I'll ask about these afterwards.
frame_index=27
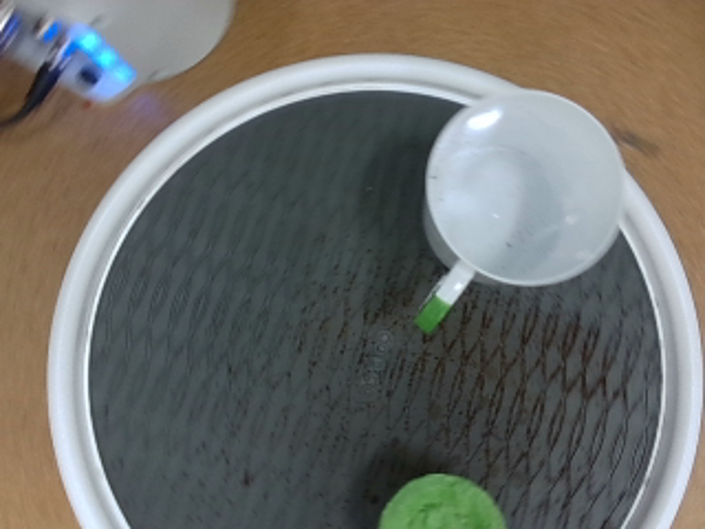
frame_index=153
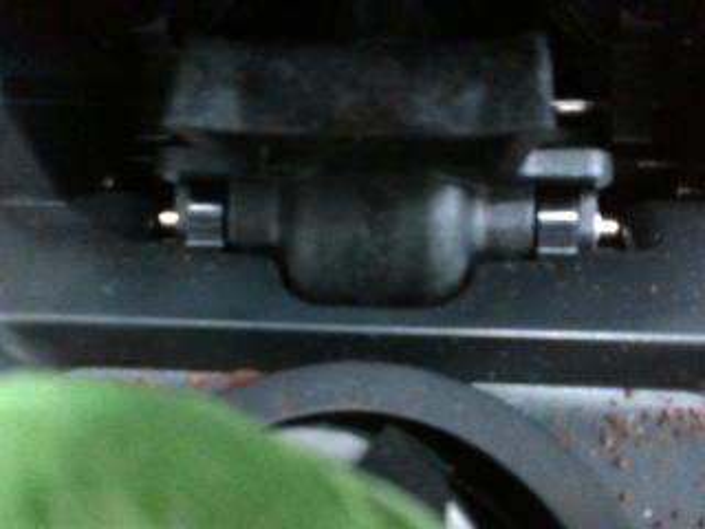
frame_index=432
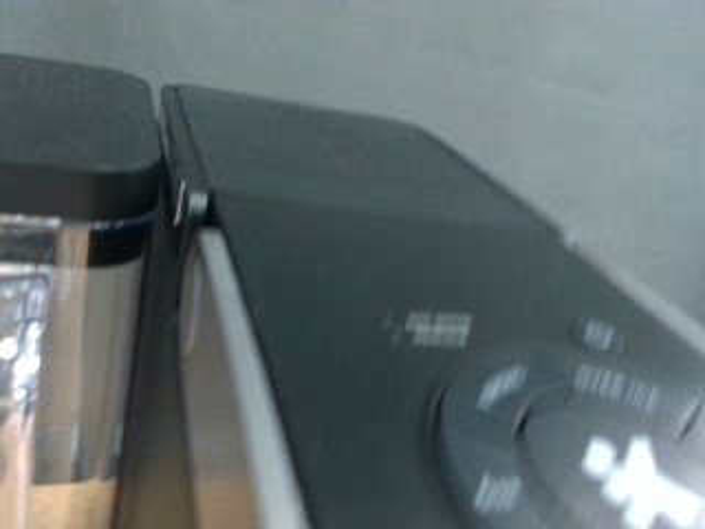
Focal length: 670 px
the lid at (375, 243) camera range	6.7 in
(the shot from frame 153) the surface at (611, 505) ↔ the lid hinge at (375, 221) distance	1.5 in
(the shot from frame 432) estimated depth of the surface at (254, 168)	7.9 in
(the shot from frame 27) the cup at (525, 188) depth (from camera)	12.5 in
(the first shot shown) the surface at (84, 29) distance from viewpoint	17.1 in
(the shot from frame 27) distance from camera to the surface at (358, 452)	12.6 in
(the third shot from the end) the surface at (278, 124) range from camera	13.1 in
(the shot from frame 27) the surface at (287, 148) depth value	13.1 in
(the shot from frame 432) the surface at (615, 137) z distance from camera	22.4 in
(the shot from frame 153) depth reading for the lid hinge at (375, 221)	3.0 in
